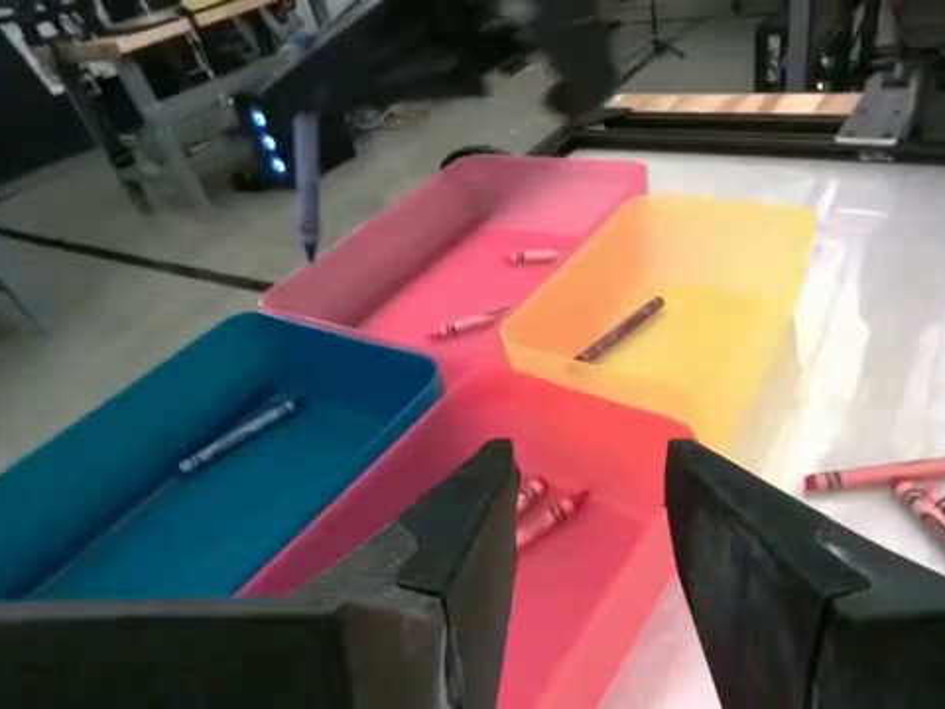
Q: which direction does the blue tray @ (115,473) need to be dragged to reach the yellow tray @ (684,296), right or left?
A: right
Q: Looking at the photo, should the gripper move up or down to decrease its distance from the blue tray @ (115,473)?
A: down
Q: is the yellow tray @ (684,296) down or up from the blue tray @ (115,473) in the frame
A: up
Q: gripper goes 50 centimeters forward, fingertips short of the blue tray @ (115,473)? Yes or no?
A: no
